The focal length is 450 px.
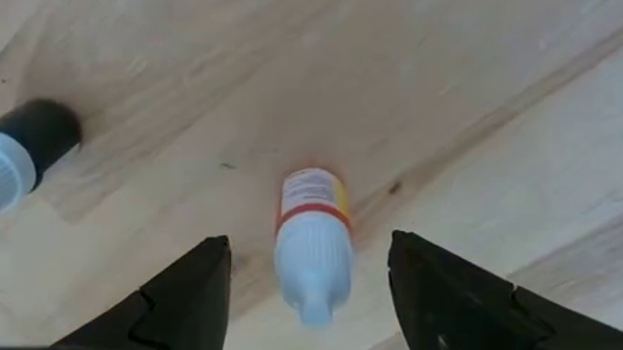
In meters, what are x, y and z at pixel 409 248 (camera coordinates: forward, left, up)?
(0.096, -0.020, -0.015)

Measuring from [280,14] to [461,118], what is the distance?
0.054m

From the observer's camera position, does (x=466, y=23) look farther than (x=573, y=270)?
No

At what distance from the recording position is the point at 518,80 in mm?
118

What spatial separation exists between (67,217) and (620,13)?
0.157 metres

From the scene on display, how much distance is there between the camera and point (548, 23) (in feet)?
0.369

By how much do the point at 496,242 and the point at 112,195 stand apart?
0.114 meters

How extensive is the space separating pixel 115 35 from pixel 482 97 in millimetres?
95

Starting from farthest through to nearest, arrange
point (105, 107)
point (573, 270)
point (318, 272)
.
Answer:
point (573, 270), point (105, 107), point (318, 272)

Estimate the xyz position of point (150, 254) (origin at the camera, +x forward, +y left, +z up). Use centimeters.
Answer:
(13.8, 5.1, -2.5)

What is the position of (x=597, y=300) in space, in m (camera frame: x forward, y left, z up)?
(0.149, -0.087, -0.038)

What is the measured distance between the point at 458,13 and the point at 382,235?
0.064 m

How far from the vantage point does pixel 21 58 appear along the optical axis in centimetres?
11.1

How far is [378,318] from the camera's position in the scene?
0.151 metres

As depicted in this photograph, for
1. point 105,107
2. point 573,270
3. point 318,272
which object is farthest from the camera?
point 573,270

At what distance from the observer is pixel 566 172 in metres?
0.130

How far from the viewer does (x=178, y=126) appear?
0.396 feet

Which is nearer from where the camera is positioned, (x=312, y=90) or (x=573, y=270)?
(x=312, y=90)

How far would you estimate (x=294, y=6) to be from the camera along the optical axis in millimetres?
108

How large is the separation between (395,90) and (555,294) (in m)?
0.084

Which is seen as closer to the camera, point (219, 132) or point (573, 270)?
point (219, 132)

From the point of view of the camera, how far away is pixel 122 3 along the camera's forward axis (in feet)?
0.349

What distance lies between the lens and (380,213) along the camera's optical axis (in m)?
0.134
